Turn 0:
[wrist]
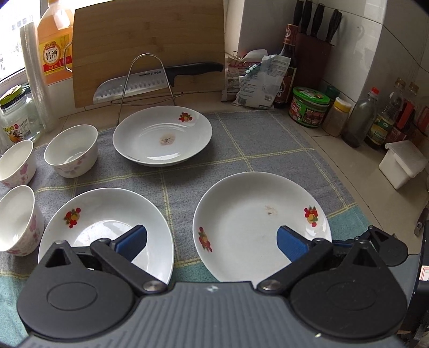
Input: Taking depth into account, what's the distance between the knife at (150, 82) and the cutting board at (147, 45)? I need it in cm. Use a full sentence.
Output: Measured point to point, the knife at (150, 82) and the cutting board at (147, 45) are 9 cm apart.
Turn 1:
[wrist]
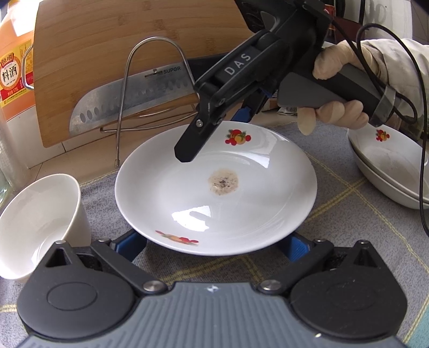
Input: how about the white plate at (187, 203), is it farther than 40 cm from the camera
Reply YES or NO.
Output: NO
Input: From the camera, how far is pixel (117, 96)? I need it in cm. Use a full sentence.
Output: The distance between the lens and pixel (117, 96) is 21 cm.
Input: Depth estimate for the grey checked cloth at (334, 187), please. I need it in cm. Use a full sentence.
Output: Measured from the camera, the grey checked cloth at (334, 187) is 19 cm away.
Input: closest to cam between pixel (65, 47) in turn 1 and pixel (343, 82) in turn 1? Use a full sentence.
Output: Comparing how far pixel (65, 47) in turn 1 and pixel (343, 82) in turn 1 are from the camera, the nearer is pixel (343, 82) in turn 1.
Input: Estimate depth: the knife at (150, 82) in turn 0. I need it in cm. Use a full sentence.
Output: Seen from the camera, the knife at (150, 82) in turn 0 lies at a depth of 38 cm.
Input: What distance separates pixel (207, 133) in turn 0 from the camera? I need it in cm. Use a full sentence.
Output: The distance from the camera to pixel (207, 133) in turn 0 is 35 cm.
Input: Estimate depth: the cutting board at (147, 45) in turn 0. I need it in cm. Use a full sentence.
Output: The camera is separated from the cutting board at (147, 45) in turn 0 by 35 cm.
